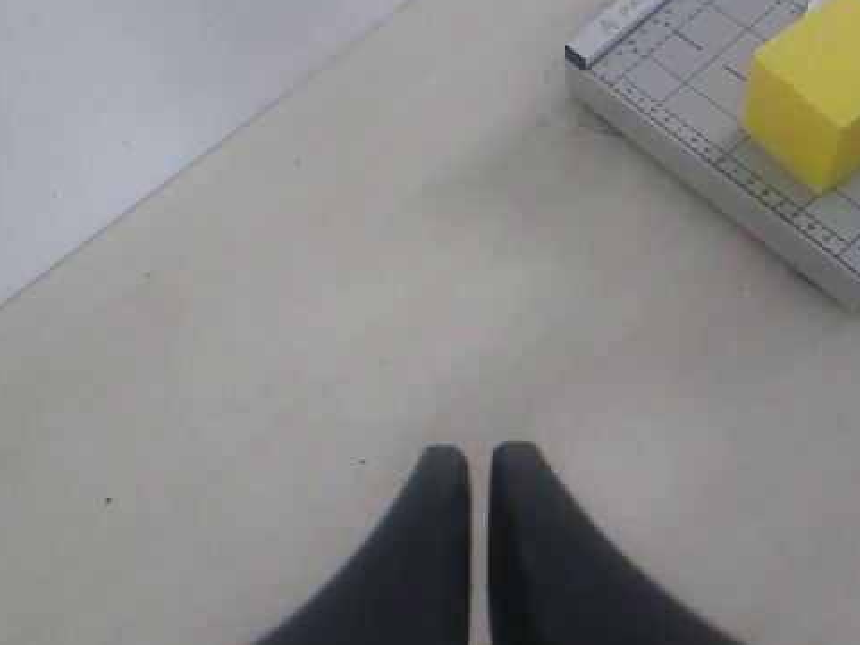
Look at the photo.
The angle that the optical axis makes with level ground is 63 degrees.
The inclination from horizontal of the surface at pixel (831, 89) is 1 degree.
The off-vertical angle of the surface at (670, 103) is 89 degrees.
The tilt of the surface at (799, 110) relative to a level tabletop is 89 degrees.
